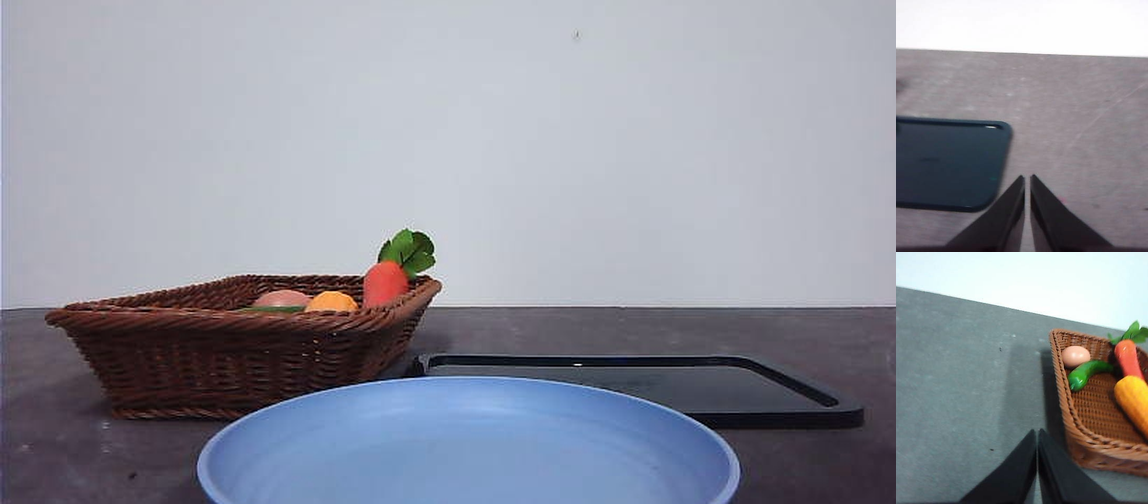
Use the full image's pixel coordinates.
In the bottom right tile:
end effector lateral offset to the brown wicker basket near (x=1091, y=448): right by 4.8 centimetres
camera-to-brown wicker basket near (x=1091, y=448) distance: 21.8 centimetres
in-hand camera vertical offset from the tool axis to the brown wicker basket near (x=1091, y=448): down by 6.5 centimetres
